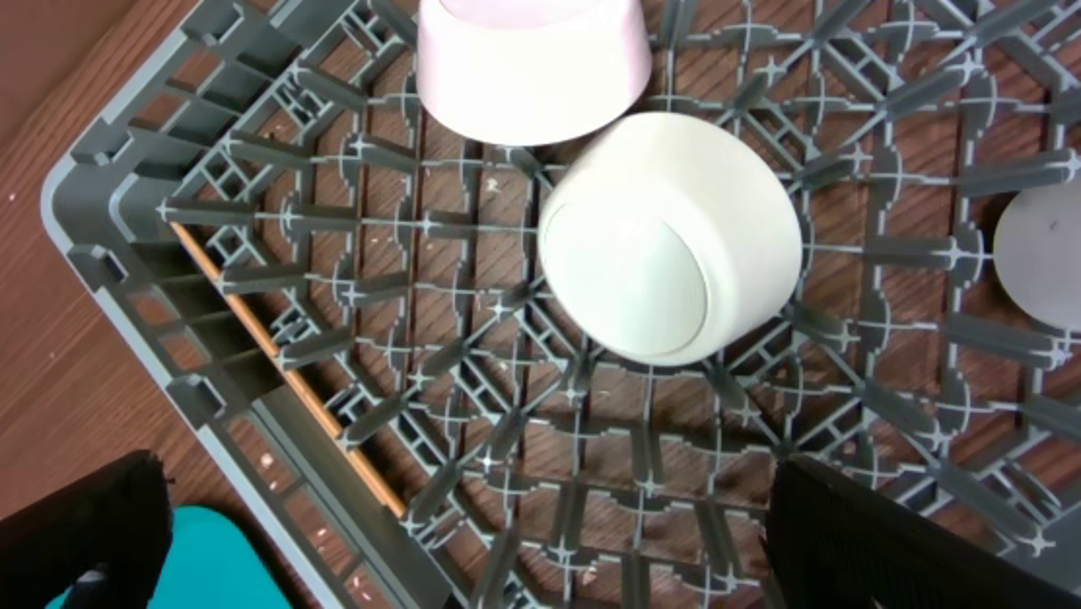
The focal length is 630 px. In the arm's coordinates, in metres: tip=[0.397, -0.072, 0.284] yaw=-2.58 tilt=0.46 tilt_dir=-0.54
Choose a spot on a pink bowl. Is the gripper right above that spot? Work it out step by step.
Pink bowl: pixel (535, 41)
Where the gripper would land: (565, 318)
Error right in the image ≈ -0.011 m
Error up in the image ≈ 0.120 m
Image right, in the arm's axes = (cos(yaw), sin(yaw)) = (cos(-2.58), sin(-2.58)) = (-0.846, -0.533)
Image up, in the arm's axes = (-sin(yaw), cos(yaw)) = (0.533, -0.846)
Move = error right × image right + error up × image up = -0.011 × (-0.846, -0.533) + 0.120 × (0.533, -0.846) = (0.073, -0.096) m
New position = tip + move = (0.397, -0.072) + (0.073, -0.096) = (0.470, -0.168) m
Distance to move = √(0.073² + (-0.096)²) = 0.121 m
Lined up (within 0.02 m)? 0.121 ≥ 0.02, so no
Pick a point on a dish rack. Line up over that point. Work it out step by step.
Dish rack: pixel (487, 465)
Where the gripper would land: (565, 318)
Error right in the image ≈ -0.051 m
Error up in the image ≈ -0.100 m
Image right, in the arm's axes = (cos(yaw), sin(yaw)) = (cos(-2.58), sin(-2.58)) = (-0.846, -0.533)
Image up, in the arm's axes = (-sin(yaw), cos(yaw)) = (0.533, -0.846)
Move = error right × image right + error up × image up = -0.051 × (-0.846, -0.533) + (-0.100) × (0.533, -0.846) = (-0.010, 0.112) m
New position = tip + move = (0.397, -0.072) + (-0.010, 0.112) = (0.387, 0.040) m
Distance to move = √((-0.010)² + 0.112²) = 0.112 m
Already lined up (within 0.02 m)? 0.112 ≥ 0.02, so no
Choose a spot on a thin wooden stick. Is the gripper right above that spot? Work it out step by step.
Thin wooden stick: pixel (366, 471)
Where the gripper would land: (565, 318)
Error right in the image ≈ -0.123 m
Error up in the image ≈ -0.105 m
Image right, in the arm's axes = (cos(yaw), sin(yaw)) = (cos(-2.58), sin(-2.58)) = (-0.846, -0.533)
Image up, in the arm's axes = (-sin(yaw), cos(yaw)) = (0.533, -0.846)
Move = error right × image right + error up × image up = -0.123 × (-0.846, -0.533) + (-0.105) × (0.533, -0.846) = (0.048, 0.154) m
New position = tip + move = (0.397, -0.072) + (0.048, 0.154) = (0.445, 0.082) m
Distance to move = √(0.048² + 0.154²) = 0.161 m
Lined up (within 0.02 m)? 0.161 ≥ 0.02, so no
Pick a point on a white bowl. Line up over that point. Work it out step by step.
White bowl: pixel (669, 230)
Where the gripper would land: (565, 318)
Error right in the image ≈ 0.044 m
Error up in the image ≈ 0.041 m
Image right, in the arm's axes = (cos(yaw), sin(yaw)) = (cos(-2.58), sin(-2.58)) = (-0.846, -0.533)
Image up, in the arm's axes = (-sin(yaw), cos(yaw)) = (0.533, -0.846)
Move = error right × image right + error up × image up = 0.044 × (-0.846, -0.533) + 0.041 × (0.533, -0.846) = (-0.015, -0.058) m
New position = tip + move = (0.397, -0.072) + (-0.015, -0.058) = (0.382, -0.130) m
Distance to move = √((-0.015)² + (-0.058)²) = 0.060 m
Already lined up (within 0.02 m)? 0.060 ≥ 0.02, so no
